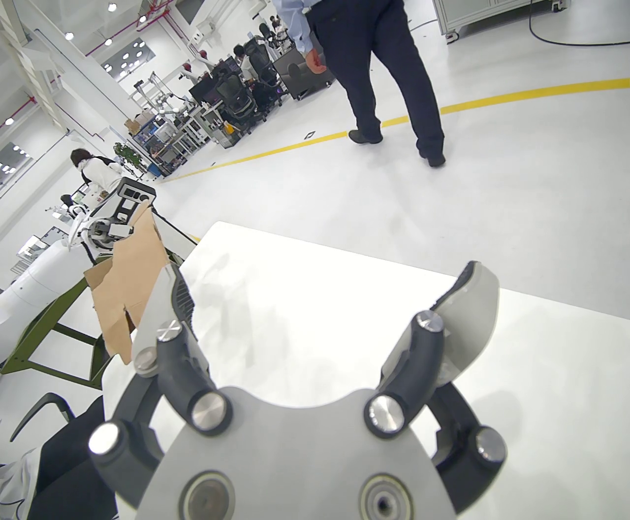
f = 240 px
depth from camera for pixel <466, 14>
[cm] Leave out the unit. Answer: 181.8
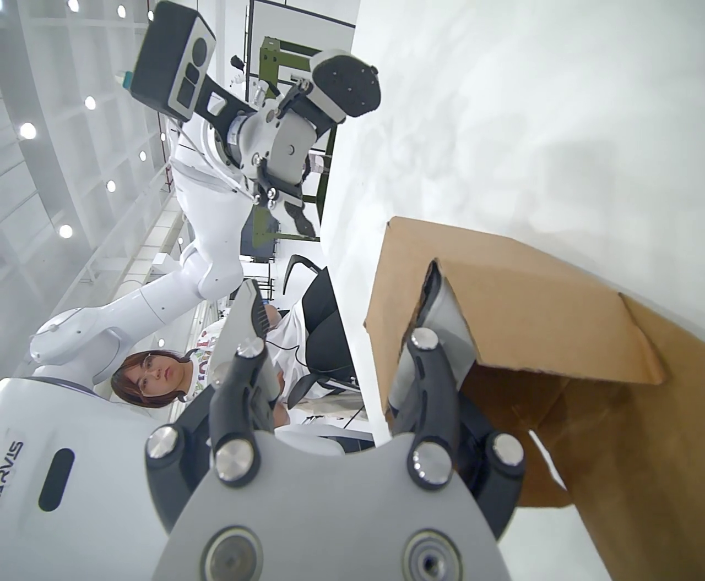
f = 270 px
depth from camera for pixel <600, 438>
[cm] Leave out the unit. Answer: 10.0
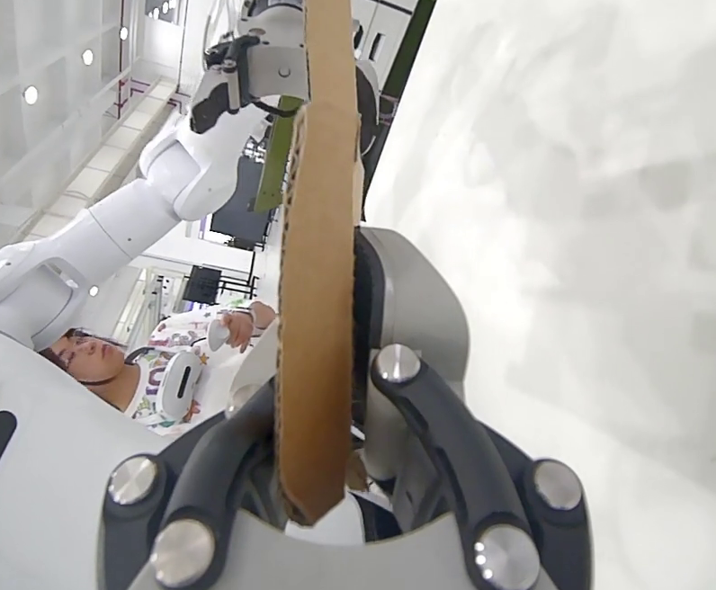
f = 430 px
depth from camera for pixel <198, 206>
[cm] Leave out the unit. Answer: 54.2
